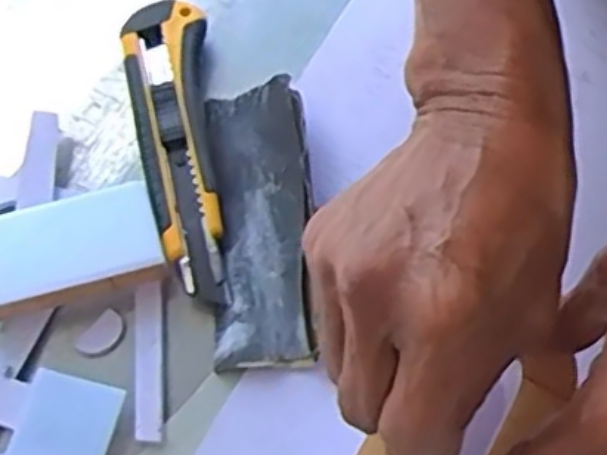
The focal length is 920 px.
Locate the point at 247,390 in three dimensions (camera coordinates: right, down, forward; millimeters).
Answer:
(-24, 70, 401)

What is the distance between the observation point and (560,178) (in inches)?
11.42

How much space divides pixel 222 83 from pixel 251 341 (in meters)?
0.137

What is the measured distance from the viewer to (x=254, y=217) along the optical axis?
1.410ft

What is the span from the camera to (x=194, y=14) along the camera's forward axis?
1.540 feet

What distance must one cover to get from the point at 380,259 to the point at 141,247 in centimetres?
16.6

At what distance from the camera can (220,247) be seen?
1.392ft

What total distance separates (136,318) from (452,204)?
0.190 meters

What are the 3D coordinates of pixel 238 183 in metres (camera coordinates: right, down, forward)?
(-0.031, -0.021, 0.439)

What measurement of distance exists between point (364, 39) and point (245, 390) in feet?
0.629

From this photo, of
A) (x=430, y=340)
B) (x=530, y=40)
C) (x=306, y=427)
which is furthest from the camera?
(x=306, y=427)

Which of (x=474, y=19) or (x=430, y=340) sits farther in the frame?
(x=474, y=19)

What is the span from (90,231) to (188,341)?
0.066m

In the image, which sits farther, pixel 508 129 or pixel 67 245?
pixel 67 245

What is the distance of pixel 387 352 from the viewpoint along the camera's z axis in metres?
0.285

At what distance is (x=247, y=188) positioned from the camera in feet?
1.435

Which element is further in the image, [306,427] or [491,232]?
[306,427]

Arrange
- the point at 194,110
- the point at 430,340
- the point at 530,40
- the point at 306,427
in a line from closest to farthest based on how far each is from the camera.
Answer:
1. the point at 430,340
2. the point at 530,40
3. the point at 306,427
4. the point at 194,110

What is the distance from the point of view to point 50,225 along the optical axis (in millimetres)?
418

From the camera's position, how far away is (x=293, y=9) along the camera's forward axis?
48.8cm

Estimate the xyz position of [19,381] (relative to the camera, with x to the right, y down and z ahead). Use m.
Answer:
(-0.122, 0.066, 0.405)

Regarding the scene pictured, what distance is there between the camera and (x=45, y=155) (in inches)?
17.74

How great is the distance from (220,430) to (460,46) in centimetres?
19.2
